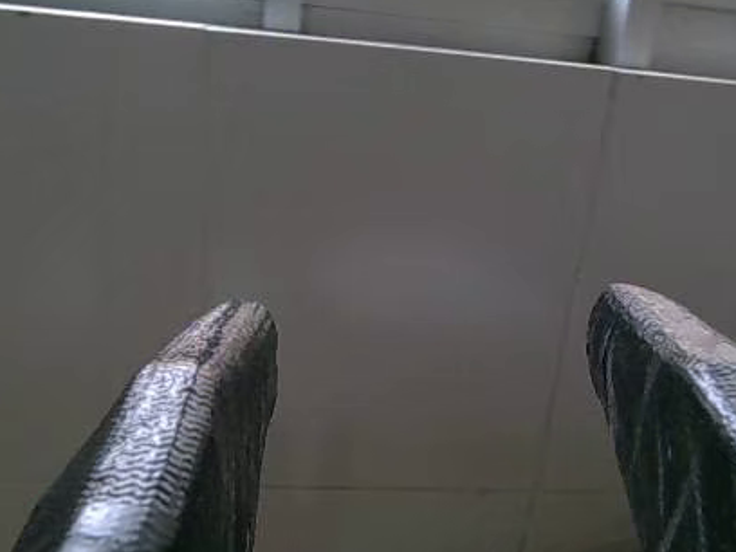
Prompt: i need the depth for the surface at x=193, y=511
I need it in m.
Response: about 0.064 metres

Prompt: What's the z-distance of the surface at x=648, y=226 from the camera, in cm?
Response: about 38.1 centimetres

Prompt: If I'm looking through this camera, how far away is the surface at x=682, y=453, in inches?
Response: about 2.9 inches

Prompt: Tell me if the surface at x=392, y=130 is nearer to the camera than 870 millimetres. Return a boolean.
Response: true

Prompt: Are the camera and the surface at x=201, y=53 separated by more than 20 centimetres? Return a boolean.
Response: true

